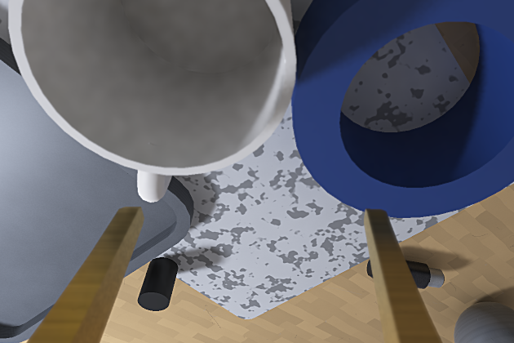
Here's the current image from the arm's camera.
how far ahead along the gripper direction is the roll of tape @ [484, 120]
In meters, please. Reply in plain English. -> Estimated 0.077 m.
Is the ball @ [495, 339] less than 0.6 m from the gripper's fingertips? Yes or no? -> Yes.
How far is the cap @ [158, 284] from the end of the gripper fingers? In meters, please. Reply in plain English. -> 0.172 m, roughly.
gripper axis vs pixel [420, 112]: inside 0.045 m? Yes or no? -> No.
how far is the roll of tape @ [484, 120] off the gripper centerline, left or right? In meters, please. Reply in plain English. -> Maybe 0.102 m to the right.
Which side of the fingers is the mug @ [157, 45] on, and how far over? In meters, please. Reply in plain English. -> 0.051 m to the left to line up with the mug @ [157, 45].
